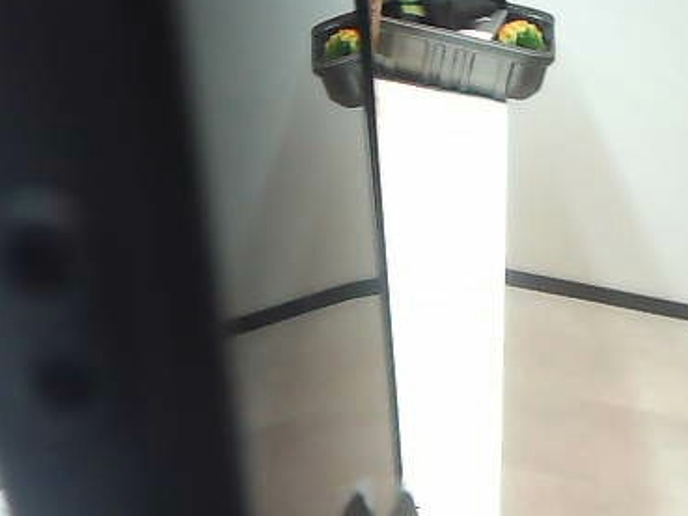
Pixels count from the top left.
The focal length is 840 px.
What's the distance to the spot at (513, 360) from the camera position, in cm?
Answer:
205.8 centimetres
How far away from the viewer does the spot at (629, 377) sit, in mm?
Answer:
2058 millimetres
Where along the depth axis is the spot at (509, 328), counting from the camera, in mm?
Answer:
2193 millimetres
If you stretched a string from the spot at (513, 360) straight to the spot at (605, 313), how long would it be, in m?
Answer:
0.431 metres
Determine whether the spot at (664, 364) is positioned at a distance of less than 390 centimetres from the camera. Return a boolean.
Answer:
true
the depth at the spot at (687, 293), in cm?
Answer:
227.5 centimetres
